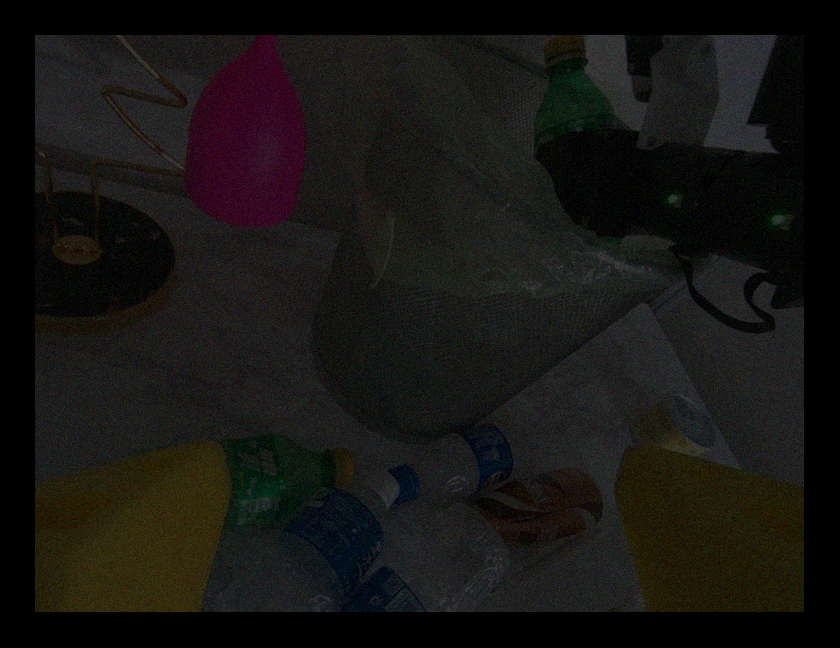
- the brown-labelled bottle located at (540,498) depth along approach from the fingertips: 21.6 centimetres
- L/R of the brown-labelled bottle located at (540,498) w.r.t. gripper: right
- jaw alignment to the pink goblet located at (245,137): left: 11.5 centimetres; up: 2.8 centimetres
